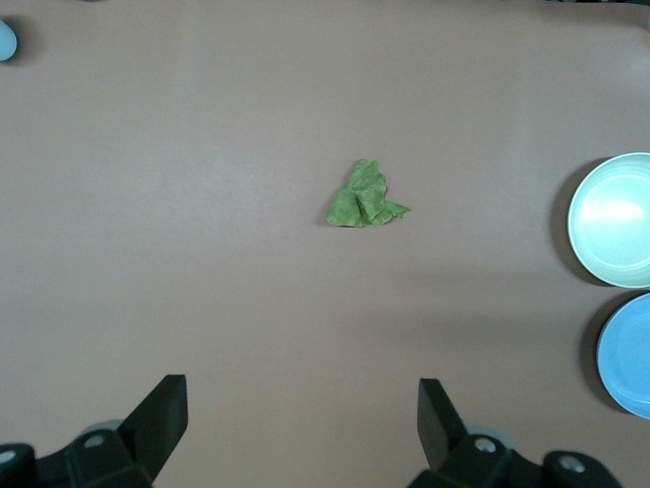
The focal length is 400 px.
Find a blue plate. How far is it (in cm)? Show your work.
Location: (625, 356)
Opposite edges: (623, 306), (623, 408)
Apparent size = 408 - 306 = 102 px
Physical size ≈ 15.2 cm
Depth = focal length · physical size / apparent size = 400 · 15.2 / 102 = 59.6 cm
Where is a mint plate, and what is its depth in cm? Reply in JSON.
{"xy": [614, 218], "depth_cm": 58.2}
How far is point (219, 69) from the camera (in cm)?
59.5
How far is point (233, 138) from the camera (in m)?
0.598
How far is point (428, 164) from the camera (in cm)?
59.5
